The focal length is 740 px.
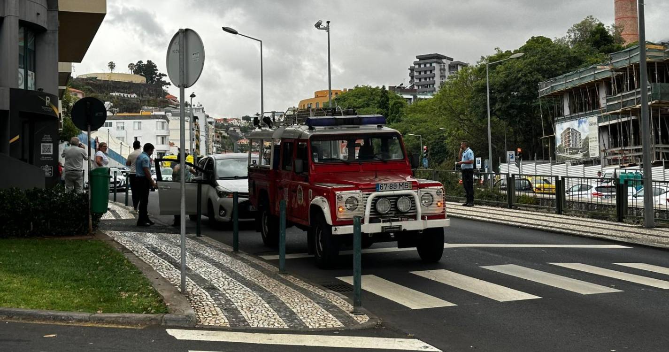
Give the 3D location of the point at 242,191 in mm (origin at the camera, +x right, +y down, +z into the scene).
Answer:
(-2039, 340, 16422)

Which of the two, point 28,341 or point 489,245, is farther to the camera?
point 489,245

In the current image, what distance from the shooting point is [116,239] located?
45.3 ft

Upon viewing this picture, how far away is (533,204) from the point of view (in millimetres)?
22406

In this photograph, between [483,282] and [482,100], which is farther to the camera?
[482,100]

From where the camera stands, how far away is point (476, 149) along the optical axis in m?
78.1

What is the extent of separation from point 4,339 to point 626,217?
1635cm

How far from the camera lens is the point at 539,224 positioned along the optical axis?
59.3 ft

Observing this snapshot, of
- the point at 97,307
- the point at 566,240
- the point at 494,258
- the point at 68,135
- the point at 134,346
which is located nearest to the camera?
the point at 134,346

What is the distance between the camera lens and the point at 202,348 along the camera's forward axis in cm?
632

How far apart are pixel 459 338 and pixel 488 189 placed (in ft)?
59.8

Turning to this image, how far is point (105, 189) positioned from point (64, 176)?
4.48 m

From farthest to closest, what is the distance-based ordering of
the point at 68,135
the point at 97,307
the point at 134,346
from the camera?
1. the point at 68,135
2. the point at 97,307
3. the point at 134,346

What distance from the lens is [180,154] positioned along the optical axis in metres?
8.52

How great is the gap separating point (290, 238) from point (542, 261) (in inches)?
215

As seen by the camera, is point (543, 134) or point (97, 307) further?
point (543, 134)

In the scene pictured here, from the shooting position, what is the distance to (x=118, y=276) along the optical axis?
9297 mm

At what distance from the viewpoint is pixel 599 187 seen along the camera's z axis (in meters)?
19.6

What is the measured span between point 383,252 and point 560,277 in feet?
11.7

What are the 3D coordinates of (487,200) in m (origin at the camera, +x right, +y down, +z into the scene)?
(5.09, 0.81, 24.59)

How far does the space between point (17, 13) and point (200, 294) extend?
1499 centimetres

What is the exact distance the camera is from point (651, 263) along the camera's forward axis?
1189cm

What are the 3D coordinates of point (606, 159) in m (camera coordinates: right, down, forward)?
(21.89, -1.34, 59.38)
